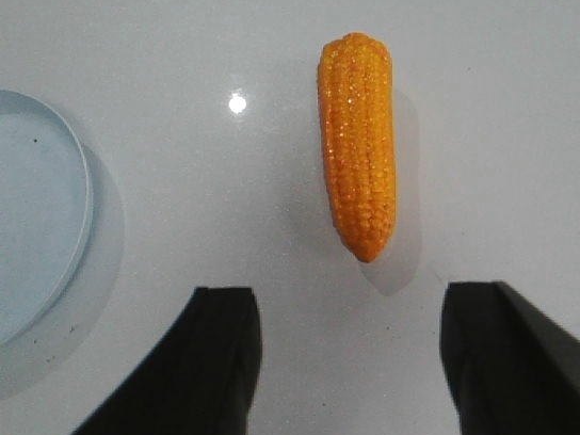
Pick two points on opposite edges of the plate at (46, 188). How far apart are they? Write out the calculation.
Actual size ≈ 13.5 cm
Edges: (46, 106), (46, 309)
Size in the image = 309 - 106 = 203 px
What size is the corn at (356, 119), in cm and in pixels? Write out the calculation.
Actual size ≈ 13.4 cm
Edges: (353, 33), (361, 260)
Size in the image = sqrt((361 - 353)^2 + (260 - 33)^2) = 227 px
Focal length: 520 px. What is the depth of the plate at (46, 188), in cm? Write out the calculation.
Distance = focal length * actual size / size in the image = 520 * 13.5 / 203 = 34.6 cm
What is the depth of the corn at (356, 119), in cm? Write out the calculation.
Distance = focal length * actual size / size in the image = 520 * 13.4 / 227 = 30.7 cm
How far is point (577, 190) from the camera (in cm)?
30.8
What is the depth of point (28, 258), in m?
0.33
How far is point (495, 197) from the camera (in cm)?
31.2
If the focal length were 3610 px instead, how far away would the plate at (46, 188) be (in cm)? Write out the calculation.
Distance = focal length * actual size / size in the image = 3610 * 13.5 / 203 = 240.1 cm
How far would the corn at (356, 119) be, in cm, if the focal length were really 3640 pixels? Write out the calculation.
Distance = focal length * actual size / size in the image = 3640 * 13.4 / 227 = 214.9 cm
